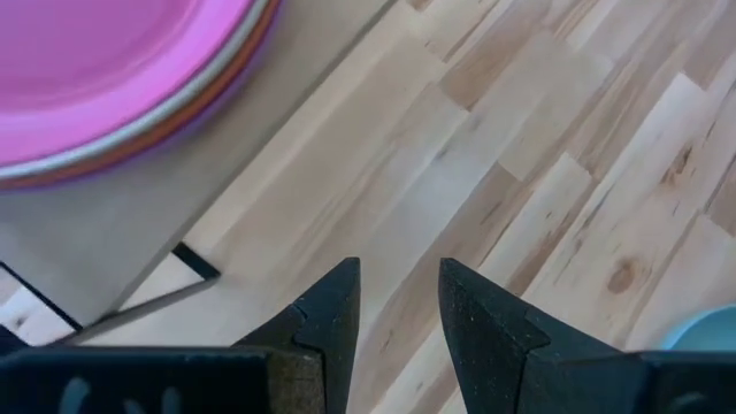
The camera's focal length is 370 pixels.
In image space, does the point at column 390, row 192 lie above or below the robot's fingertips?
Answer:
Above
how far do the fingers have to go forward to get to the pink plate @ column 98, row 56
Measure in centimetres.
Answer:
4.1 centimetres
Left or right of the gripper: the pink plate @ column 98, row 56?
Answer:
Left
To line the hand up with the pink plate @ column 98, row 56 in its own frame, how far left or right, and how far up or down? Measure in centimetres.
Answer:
Left 10.5 centimetres, up 6.2 centimetres
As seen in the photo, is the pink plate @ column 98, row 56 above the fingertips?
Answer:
Yes
